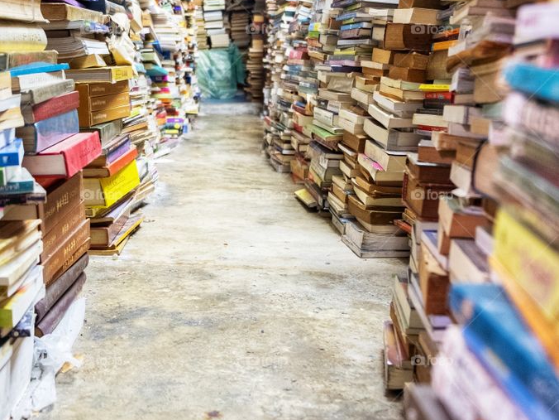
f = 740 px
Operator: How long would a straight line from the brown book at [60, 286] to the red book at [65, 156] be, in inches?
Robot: about 11.1 inches
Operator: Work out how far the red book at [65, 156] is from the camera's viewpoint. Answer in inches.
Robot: about 51.9 inches
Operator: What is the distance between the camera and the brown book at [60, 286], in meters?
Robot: about 1.441 meters
